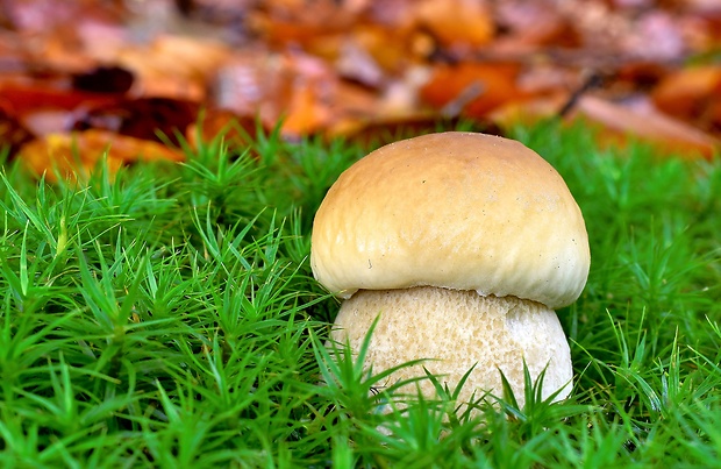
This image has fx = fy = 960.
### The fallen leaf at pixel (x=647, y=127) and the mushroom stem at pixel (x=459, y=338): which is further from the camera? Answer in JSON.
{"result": "fallen leaf"}

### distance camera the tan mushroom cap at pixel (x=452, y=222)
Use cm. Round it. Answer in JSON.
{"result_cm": 22}

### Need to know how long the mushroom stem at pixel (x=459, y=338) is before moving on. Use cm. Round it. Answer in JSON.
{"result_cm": 6}

